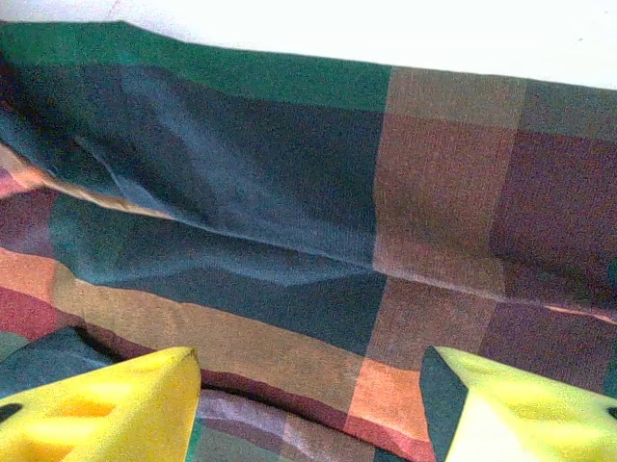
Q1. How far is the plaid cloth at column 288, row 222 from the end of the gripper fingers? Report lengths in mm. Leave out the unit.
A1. 96

